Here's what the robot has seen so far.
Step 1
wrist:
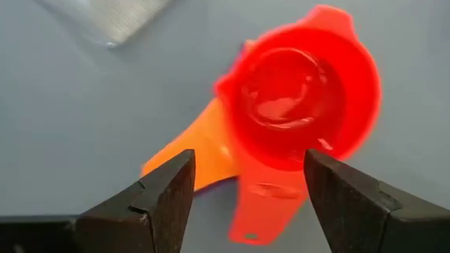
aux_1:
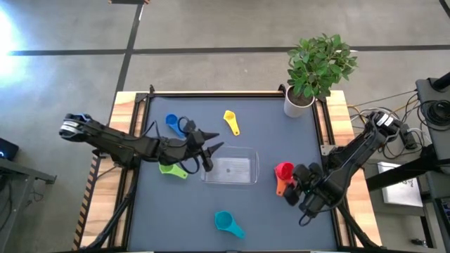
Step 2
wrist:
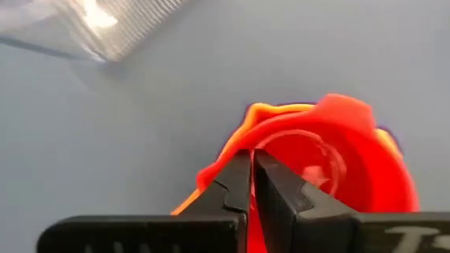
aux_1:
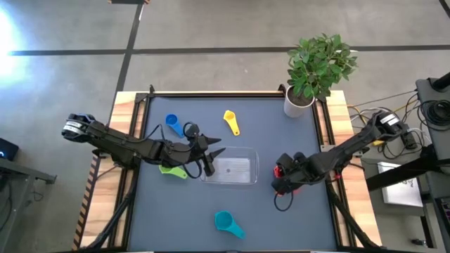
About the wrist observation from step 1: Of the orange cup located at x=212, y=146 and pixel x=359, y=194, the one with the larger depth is the orange cup located at x=212, y=146.
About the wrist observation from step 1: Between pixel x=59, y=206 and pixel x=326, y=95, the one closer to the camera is pixel x=326, y=95.
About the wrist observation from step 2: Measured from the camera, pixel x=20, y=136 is 20.9 cm away.
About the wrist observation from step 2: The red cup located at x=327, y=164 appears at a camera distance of 12.8 cm.
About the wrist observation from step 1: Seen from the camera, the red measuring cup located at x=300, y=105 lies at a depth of 16.4 cm.
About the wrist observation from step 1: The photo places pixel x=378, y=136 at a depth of 19.9 cm.
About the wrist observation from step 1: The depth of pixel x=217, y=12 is 23.0 cm.
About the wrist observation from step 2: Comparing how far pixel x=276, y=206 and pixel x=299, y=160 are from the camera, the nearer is pixel x=276, y=206.
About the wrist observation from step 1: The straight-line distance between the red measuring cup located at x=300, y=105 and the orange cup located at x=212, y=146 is 6.2 cm.
